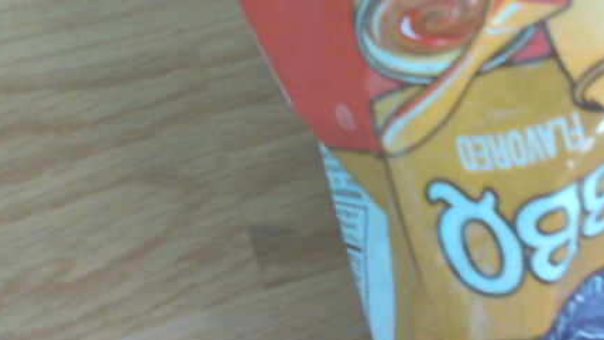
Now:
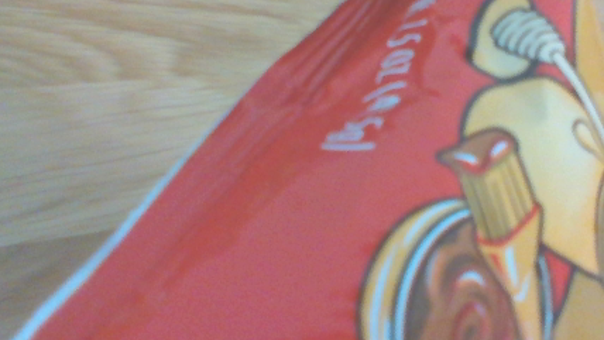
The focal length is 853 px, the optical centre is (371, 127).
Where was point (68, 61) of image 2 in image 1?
out of view
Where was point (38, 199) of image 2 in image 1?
out of view
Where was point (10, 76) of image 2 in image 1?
out of view
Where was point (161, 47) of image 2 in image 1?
out of view
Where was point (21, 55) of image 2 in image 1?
out of view
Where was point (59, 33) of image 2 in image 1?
out of view
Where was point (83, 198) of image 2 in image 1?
out of view
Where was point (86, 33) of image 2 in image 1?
out of view
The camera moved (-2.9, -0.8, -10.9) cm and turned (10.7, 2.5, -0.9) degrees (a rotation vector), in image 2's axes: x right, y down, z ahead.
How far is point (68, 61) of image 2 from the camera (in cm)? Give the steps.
Match in image 1: out of view, so can't triangulate
Estimated depth ≈ 27.1 cm
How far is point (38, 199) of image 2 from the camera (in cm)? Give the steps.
Match in image 1: out of view, so can't triangulate
Estimated depth ≈ 25.0 cm
